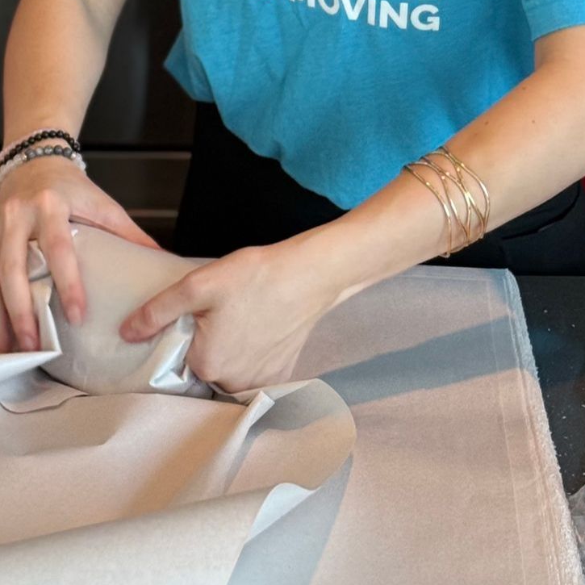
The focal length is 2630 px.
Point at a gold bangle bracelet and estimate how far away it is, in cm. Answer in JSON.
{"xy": [440, 204], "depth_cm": 169.8}
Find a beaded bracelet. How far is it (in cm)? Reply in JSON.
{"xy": [28, 160], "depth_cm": 185.2}
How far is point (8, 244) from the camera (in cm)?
172.9
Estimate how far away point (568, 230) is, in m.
2.052
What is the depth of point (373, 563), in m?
1.489
